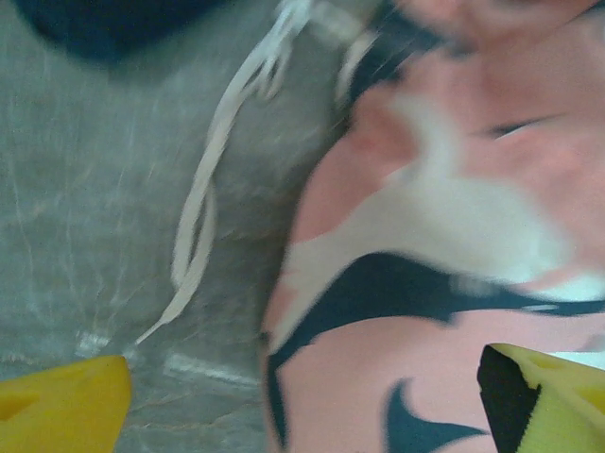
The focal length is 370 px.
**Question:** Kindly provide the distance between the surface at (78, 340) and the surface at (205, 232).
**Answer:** I'd say 7.3 cm.

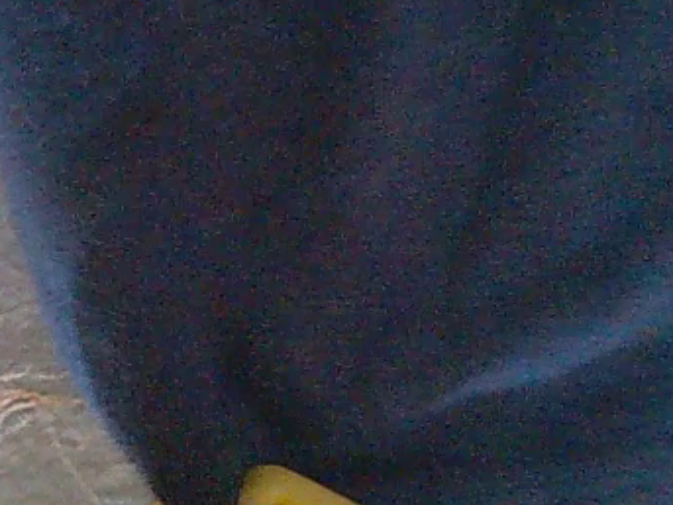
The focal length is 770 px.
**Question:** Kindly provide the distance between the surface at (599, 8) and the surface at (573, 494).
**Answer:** I'd say 7.0 cm.

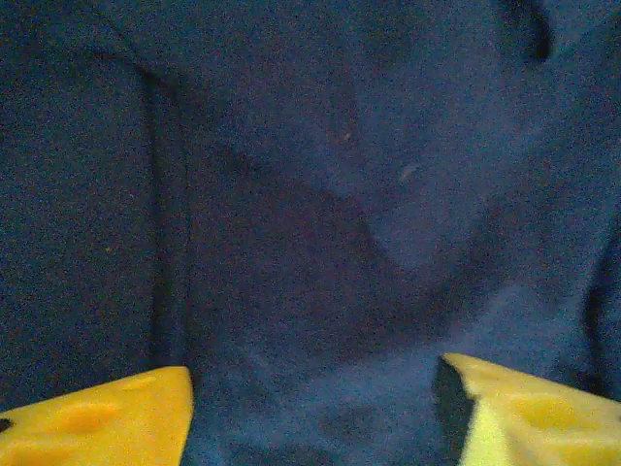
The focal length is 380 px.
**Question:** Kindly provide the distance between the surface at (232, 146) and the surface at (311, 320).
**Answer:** I'd say 7.4 cm.

